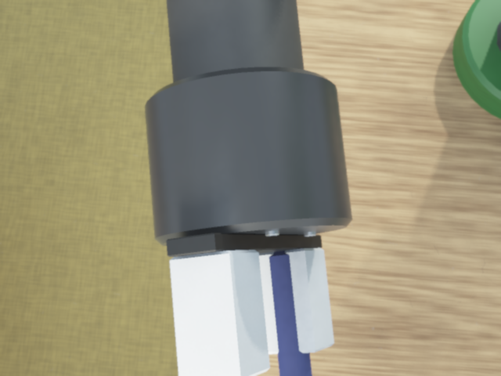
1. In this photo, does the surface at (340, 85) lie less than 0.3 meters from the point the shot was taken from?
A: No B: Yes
A
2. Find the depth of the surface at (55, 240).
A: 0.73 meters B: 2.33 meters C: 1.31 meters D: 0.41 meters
C
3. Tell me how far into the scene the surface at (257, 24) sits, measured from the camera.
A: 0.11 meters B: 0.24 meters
B
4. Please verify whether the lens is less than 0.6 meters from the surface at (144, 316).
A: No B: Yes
A
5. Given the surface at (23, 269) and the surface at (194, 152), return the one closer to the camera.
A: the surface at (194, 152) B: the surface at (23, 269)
A
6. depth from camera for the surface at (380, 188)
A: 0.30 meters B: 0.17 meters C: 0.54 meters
C
